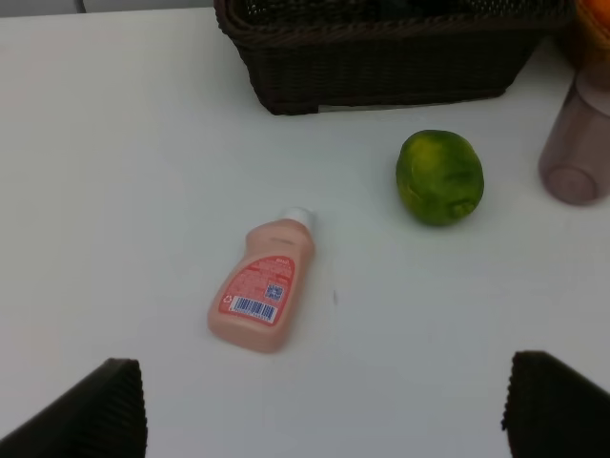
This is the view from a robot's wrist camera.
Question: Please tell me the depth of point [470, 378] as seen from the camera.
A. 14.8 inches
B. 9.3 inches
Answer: A.

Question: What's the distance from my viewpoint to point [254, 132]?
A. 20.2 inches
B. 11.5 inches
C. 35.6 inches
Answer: A.

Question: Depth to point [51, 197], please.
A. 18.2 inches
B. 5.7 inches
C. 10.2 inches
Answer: A.

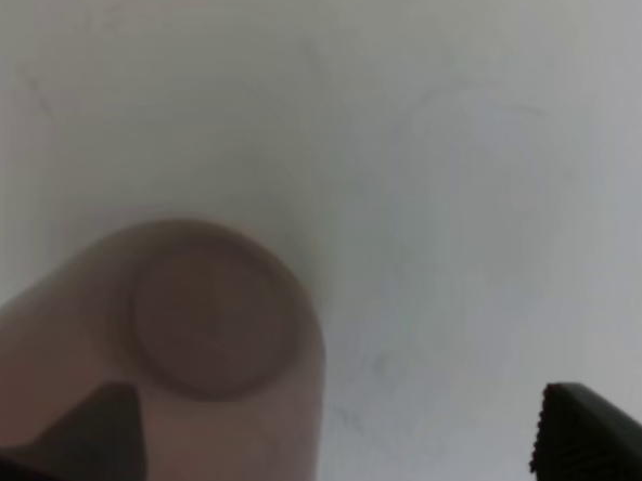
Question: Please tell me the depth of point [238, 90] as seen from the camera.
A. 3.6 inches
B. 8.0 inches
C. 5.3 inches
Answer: C.

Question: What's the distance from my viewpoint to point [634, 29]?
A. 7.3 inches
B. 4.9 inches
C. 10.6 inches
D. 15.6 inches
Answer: B.

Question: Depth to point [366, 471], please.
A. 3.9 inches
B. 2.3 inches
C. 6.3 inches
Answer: C.

